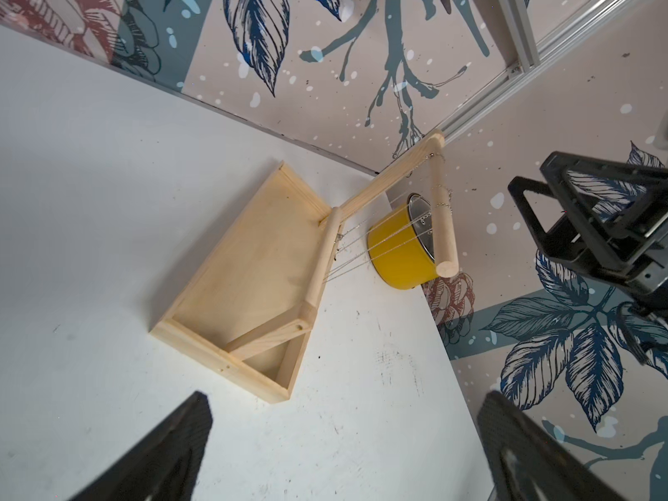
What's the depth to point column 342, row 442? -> Around 371 millimeters.
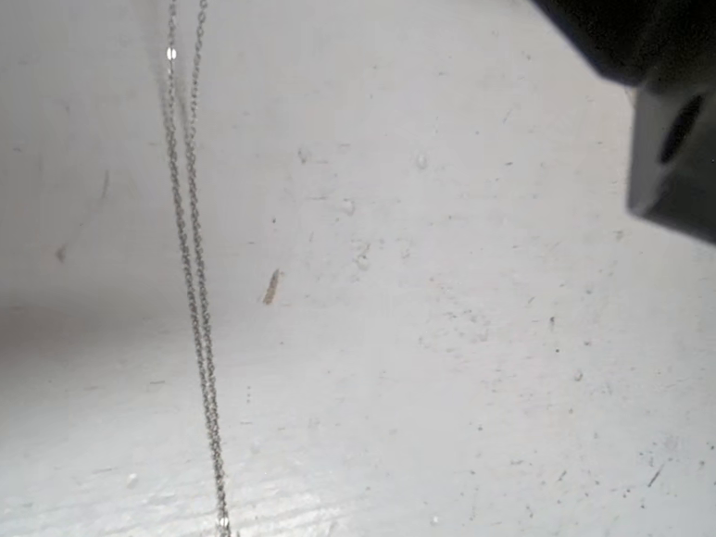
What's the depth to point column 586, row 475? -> Around 237 millimeters.
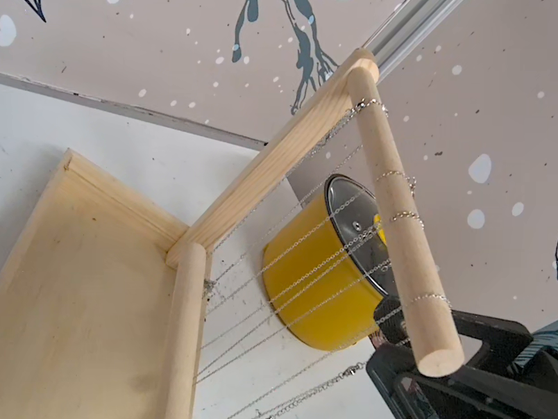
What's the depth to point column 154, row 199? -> Around 495 millimeters.
